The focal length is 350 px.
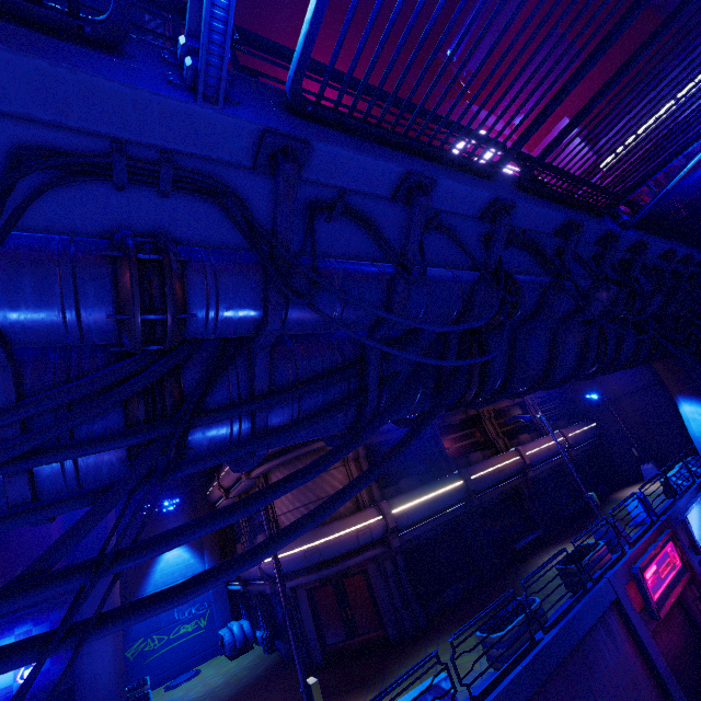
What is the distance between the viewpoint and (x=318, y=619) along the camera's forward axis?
561 inches

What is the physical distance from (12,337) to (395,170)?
347 cm

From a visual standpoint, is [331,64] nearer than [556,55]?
Yes

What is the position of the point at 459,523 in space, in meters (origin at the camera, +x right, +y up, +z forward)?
(5.27, -8.34, 16.94)

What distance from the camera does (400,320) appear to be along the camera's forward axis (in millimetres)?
3133

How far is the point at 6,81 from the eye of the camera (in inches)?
78.4

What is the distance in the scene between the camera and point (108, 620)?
236cm

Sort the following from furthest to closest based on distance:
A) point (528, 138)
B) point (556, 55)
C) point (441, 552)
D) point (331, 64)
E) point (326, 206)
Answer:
1. point (556, 55)
2. point (441, 552)
3. point (528, 138)
4. point (326, 206)
5. point (331, 64)

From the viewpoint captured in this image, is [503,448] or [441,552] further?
[503,448]

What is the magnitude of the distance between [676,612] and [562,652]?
799 cm

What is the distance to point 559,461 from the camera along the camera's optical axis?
21.8 metres

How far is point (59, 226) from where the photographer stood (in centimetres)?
291

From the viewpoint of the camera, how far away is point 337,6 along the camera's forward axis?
155 feet

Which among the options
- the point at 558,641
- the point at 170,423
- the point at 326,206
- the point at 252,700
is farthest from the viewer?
the point at 252,700

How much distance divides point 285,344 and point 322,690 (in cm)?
1368

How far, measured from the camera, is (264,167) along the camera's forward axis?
2.92 meters

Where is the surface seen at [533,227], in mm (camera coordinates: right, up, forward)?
(2799, 1880, 5348)

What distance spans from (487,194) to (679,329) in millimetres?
12500

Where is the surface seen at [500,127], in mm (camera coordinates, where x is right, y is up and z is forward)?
(15236, 22715, 35719)

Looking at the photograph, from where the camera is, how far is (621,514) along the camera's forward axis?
18.1 m

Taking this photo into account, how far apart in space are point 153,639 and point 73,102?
2656cm

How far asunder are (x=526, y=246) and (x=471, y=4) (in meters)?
56.7

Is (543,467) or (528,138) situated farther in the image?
(543,467)
